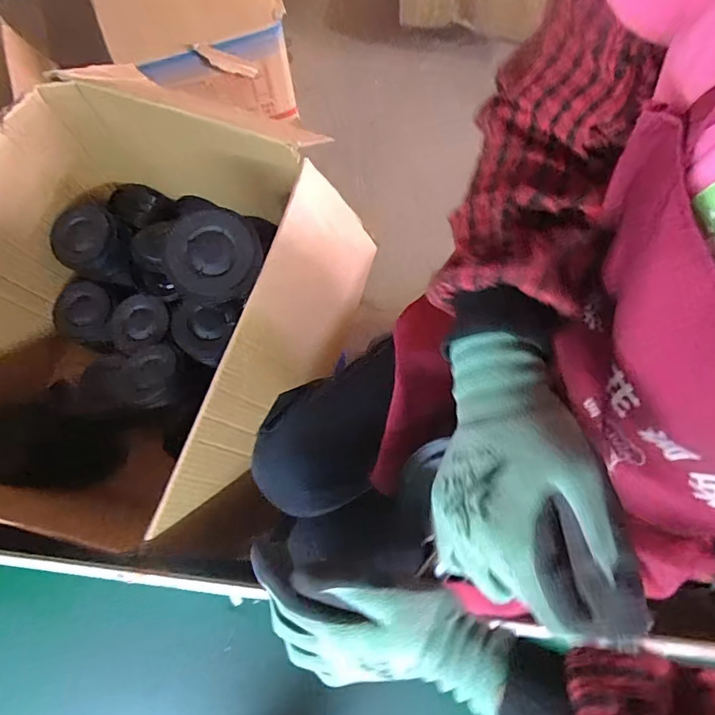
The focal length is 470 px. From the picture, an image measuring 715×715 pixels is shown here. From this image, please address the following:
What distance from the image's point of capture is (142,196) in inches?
37.37

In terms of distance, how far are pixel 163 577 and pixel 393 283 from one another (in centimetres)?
143.3

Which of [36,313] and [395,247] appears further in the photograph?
[395,247]

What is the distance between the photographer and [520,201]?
0.281 m

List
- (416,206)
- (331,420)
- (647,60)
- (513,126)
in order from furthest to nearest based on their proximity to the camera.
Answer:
(416,206) → (331,420) → (513,126) → (647,60)

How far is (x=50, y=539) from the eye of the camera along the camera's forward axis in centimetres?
54.6

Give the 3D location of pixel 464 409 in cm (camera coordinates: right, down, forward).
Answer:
(6.0, 2.9, 26.4)

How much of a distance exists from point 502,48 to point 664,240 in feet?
5.454

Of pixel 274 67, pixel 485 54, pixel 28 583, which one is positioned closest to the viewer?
pixel 28 583

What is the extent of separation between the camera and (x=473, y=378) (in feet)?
0.853

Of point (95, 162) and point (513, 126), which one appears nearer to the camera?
point (513, 126)

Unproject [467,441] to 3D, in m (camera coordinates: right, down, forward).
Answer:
(0.059, 0.045, 0.253)

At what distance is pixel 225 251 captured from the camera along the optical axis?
2.027 feet

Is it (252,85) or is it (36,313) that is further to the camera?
(252,85)

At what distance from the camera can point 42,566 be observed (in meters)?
0.511

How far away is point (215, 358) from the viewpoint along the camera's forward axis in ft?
2.644

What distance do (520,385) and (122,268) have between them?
2.891 feet

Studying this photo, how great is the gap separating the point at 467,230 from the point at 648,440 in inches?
6.41

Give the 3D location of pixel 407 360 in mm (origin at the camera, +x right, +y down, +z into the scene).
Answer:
(47, 3, 440)

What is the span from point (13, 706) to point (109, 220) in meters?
0.756

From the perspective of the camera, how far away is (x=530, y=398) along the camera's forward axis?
0.240 m

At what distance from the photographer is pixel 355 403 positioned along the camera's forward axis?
466mm

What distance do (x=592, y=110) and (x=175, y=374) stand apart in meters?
0.687
